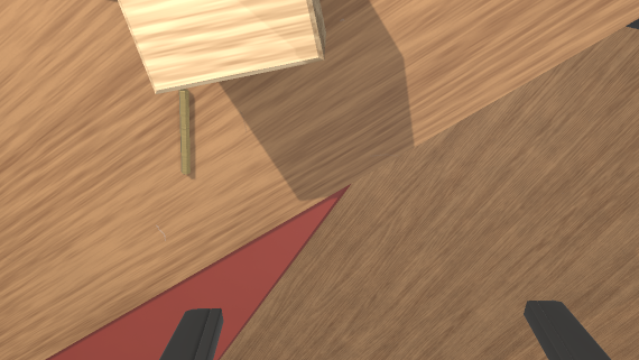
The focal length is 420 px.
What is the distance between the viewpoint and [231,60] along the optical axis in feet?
0.412

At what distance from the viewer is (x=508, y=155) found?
3.467 ft

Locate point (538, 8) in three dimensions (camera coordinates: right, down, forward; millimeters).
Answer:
(88, -69, 165)

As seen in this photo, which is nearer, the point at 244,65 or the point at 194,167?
the point at 244,65

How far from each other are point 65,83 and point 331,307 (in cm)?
122.3

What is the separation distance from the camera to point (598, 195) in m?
1.106

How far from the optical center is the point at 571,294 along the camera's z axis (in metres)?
1.271

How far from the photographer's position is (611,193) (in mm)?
1101

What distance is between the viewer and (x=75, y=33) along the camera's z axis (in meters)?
0.176

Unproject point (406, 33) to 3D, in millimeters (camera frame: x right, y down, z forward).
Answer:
(36, -61, 171)

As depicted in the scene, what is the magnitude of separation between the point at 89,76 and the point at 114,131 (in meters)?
0.026

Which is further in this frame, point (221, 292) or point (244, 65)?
point (221, 292)

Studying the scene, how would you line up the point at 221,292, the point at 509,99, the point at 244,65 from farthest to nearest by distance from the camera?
the point at 509,99
the point at 221,292
the point at 244,65

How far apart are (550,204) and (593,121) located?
9.58 inches

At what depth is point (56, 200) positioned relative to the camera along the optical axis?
0.703 ft

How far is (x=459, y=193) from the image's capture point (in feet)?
3.652

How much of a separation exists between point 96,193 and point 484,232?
44.36 inches

